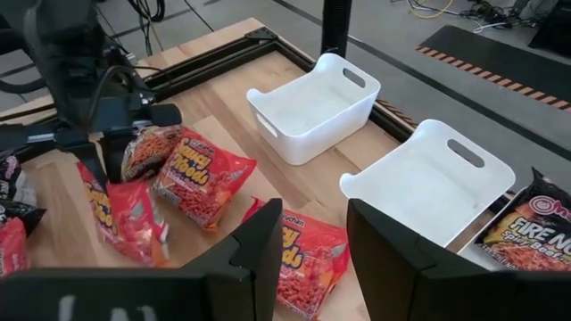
Depth-wise, of the surface at (223, 138) and the surface at (429, 69), the nearer is the surface at (223, 138).
Looking at the surface at (511, 257) and the surface at (77, 98), the one further back is the surface at (511, 257).
Seen from the camera, the surface at (528, 241) lies at a depth of 330 mm.
Judging by eye, the surface at (28, 159) is 506 mm from the camera.
The estimated distance from the surface at (28, 159) to the surface at (223, 138) is 347 mm.
The scene depth at the surface at (266, 283) is 73 mm.
